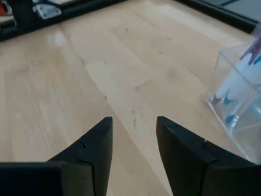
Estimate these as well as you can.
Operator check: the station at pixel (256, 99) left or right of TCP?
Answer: Right.
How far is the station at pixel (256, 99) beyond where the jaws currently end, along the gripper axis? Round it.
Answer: Around 8 centimetres.
